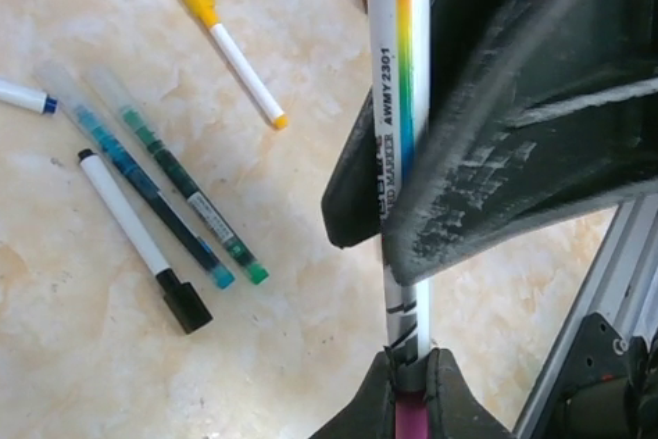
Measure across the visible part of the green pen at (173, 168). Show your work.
Actual size ≈ 14.3 cm
Edges: (94, 68), (263, 280)
Size in pixels = √((263 − 94)² + (280 − 68)²) = 271 px
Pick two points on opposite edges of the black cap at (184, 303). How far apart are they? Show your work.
Actual size ≈ 3.3 cm
Edges: (164, 271), (200, 327)
Size in pixels = √((200 − 164)² + (327 − 271)²) = 67 px
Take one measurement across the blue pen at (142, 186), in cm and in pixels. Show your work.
Actual size ≈ 14.2 cm
Edges: (43, 64), (224, 288)
Size in pixels = √((224 − 43)² + (288 − 64)²) = 288 px
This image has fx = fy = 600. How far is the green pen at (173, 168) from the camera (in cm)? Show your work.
Depth = focal length × actual size ÷ size in pixels = 600 × 14.3 ÷ 271 = 31.7 cm
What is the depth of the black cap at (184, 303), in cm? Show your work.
Depth = focal length × actual size ÷ size in pixels = 600 × 3.3 ÷ 67 = 29.6 cm
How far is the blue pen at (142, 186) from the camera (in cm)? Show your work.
Depth = focal length × actual size ÷ size in pixels = 600 × 14.2 ÷ 288 = 29.6 cm
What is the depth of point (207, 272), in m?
0.319
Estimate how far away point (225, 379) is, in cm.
30.8
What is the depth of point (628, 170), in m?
0.139
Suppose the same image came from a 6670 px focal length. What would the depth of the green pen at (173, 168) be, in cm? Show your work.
Depth = focal length × actual size ÷ size in pixels = 6670 × 14.3 ÷ 271 = 352.0 cm
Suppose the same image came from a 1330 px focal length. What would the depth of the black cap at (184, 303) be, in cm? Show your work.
Depth = focal length × actual size ÷ size in pixels = 1330 × 3.3 ÷ 67 = 65.5 cm
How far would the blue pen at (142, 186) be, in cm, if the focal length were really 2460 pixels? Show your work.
Depth = focal length × actual size ÷ size in pixels = 2460 × 14.2 ÷ 288 = 121.3 cm
